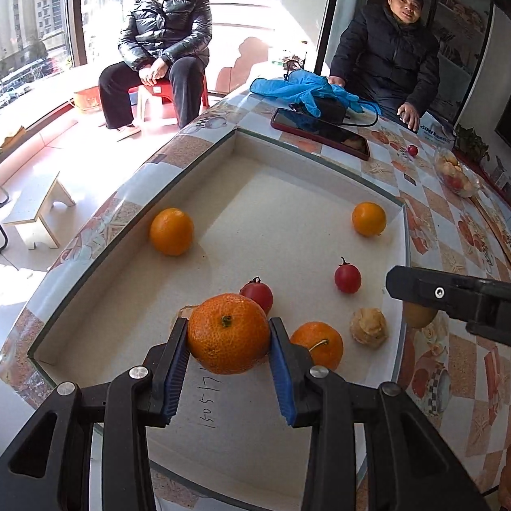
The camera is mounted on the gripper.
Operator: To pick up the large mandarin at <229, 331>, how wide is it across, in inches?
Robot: I'd estimate 1.4 inches.
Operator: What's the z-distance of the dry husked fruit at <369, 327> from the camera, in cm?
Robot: I'd say 15.0 centimeters.
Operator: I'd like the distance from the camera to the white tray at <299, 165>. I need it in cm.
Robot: 24.8 centimeters or so.
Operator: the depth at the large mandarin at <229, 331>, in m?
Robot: 0.098 meters.
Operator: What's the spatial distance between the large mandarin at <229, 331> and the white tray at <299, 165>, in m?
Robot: I'd say 0.215 meters.
